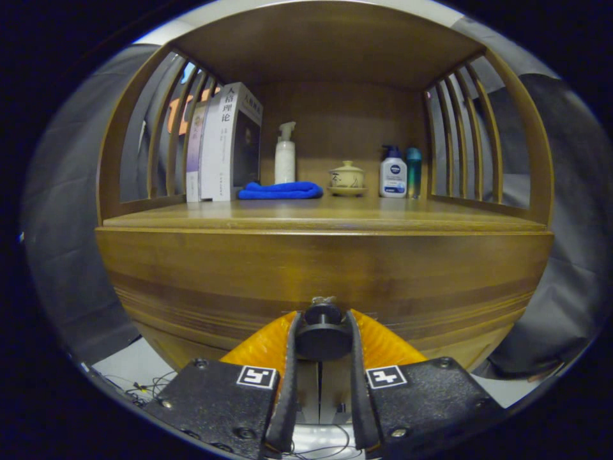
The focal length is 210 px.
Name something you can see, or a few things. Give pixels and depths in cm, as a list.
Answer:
- teal bottle (414, 165): 44.5 cm

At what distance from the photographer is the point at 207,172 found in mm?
364

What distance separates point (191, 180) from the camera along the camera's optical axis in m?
0.367

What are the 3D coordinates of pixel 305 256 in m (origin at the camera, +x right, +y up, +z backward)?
(-0.001, -0.023, -0.157)

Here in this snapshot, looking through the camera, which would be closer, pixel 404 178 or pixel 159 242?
pixel 159 242

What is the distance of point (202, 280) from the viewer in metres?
0.170

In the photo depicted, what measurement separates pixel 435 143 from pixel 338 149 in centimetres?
25.9

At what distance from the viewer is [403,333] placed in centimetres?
16.6

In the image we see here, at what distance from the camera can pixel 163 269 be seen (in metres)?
0.174

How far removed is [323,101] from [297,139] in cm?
15.6

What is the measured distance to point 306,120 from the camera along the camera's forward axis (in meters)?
0.495

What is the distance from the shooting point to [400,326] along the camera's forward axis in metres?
0.164

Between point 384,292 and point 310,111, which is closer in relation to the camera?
point 384,292

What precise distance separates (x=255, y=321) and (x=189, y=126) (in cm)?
44.3

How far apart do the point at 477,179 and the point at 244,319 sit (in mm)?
422

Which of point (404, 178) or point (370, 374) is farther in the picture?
point (404, 178)

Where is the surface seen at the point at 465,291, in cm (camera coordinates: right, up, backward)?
(15.8, -7.2, -15.3)

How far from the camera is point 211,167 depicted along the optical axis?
36.1 centimetres
